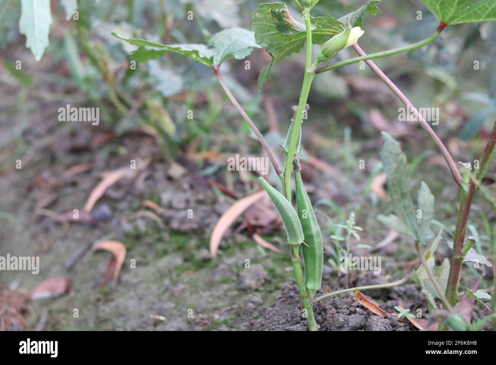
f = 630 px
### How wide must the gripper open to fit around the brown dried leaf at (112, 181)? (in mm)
~22 millimeters

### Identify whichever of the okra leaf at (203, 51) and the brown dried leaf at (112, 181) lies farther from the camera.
the brown dried leaf

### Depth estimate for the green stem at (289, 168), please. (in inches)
~23.5 inches

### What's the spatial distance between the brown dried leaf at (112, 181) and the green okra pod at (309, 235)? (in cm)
~47.1 centimeters

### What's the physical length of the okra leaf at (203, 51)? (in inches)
~6.1 inches

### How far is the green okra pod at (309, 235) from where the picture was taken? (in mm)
~626 millimeters

